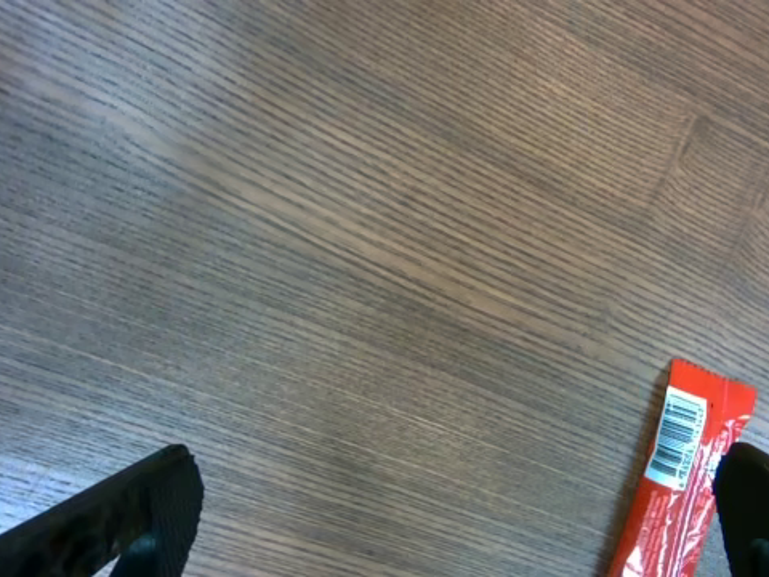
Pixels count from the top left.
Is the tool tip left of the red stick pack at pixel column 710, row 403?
yes

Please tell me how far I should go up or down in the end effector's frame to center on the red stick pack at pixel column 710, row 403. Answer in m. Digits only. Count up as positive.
-0.044

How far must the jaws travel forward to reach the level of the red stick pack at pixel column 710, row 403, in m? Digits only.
0.075

